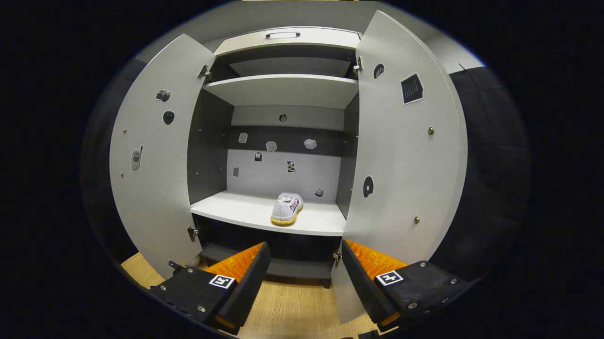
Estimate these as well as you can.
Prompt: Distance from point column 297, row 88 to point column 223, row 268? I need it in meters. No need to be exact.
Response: 0.51 m.

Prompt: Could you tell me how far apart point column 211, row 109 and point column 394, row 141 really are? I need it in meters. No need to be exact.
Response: 0.57 m.

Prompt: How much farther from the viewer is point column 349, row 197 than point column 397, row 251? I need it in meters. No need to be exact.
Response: 0.29 m.

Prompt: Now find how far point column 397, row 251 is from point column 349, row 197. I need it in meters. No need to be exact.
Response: 0.30 m.

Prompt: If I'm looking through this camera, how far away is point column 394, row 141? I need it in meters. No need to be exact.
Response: 0.18 m.

